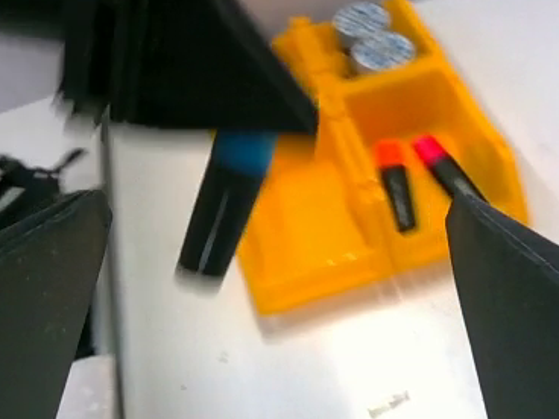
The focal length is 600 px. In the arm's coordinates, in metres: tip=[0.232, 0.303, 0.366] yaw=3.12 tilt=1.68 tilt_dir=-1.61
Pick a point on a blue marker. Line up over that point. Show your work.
Blue marker: pixel (242, 157)
Spot straight below the gripper: below the image
Error right in the image ≈ -0.031 m
Error up in the image ≈ 0.082 m
Image right, in the arm's axes = (cos(yaw), sin(yaw)) = (cos(3.12), sin(3.12)) = (-1.000, 0.022)
Image up, in the arm's axes = (-sin(yaw), cos(yaw)) = (-0.022, -1.000)
Move = error right × image right + error up × image up = -0.031 × (-1.000, 0.022) + 0.082 × (-0.022, -1.000) = (0.029, -0.083) m
Target = tip + move = (0.232, 0.303) + (0.029, -0.083) = (0.261, 0.220) m
Length of the move = √(0.029² + (-0.083)²) = 0.088 m
Lined up before moving (within 0.02 m)? 0.088 ≥ 0.02, so no
